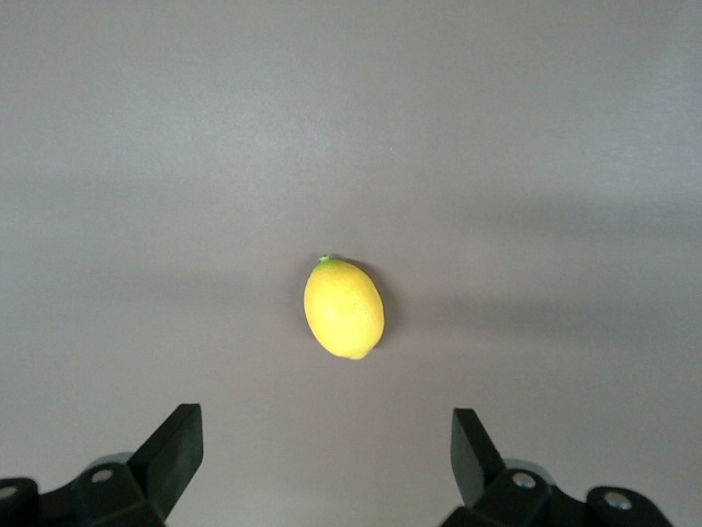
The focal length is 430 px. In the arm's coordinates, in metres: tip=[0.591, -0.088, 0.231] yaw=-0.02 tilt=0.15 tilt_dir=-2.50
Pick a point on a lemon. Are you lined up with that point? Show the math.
Lemon: pixel (344, 315)
Spot straight below the gripper: (370, 301)
Error right in the picture ≈ -0.021 m
Error up in the picture ≈ -0.010 m
Picture right, in the arm's axes = (cos(yaw), sin(yaw)) = (cos(-0.02), sin(-0.02)) = (1.000, -0.020)
Picture up, in the arm's axes = (-sin(yaw), cos(yaw)) = (0.020, 1.000)
Move = error right * picture right + error up * picture up = -0.021 * (1.000, -0.020) + (-0.010) * (0.020, 1.000) = (-0.021, -0.010) m
New position = tip + move = (0.591, -0.088) + (-0.021, -0.010) = (0.570, -0.098) m
Distance to move = sqrt((-0.021)^2 + (-0.010)^2) = 0.023 m
Lined up (within 0.02 m)? 0.023 >= 0.02, so no
